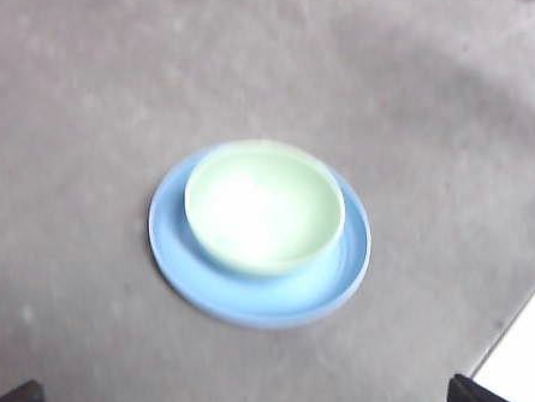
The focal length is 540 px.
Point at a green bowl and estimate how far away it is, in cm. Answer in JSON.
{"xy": [265, 204], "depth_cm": 52.1}
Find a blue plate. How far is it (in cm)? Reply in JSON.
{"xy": [296, 297], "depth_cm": 47.0}
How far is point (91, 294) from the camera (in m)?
0.46
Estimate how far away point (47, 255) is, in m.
0.47
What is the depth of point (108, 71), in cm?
61.1
